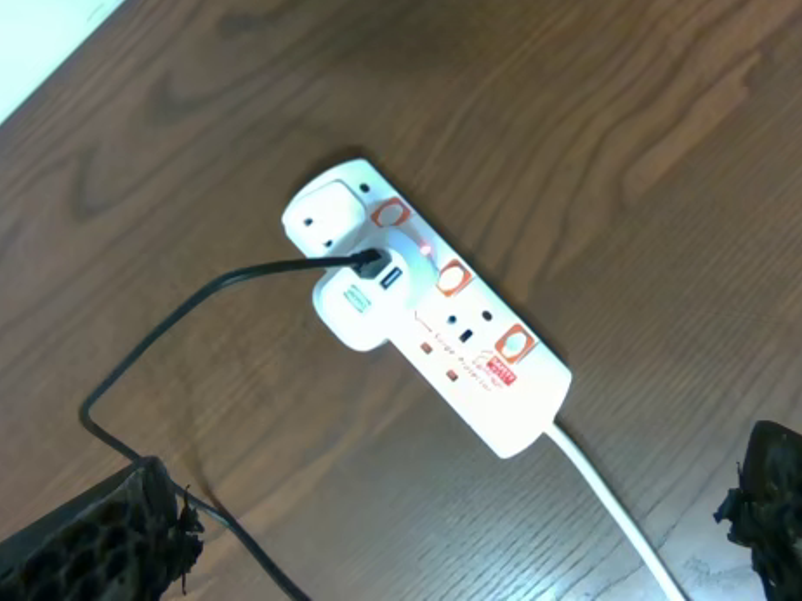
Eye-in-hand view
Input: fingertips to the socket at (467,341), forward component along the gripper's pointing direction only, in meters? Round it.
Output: Approx. 0.22 meters.
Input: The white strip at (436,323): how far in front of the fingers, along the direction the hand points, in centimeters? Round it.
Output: About 23 centimeters, forward only.
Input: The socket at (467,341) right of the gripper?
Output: Yes
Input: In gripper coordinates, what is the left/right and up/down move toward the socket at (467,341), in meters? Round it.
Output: It's 0.02 meters right and 0.10 meters down.
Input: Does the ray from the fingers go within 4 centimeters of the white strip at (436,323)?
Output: No
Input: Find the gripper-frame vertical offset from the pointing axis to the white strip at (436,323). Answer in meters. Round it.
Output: Go 0.09 meters down.
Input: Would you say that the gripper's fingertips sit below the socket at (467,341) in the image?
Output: Yes.
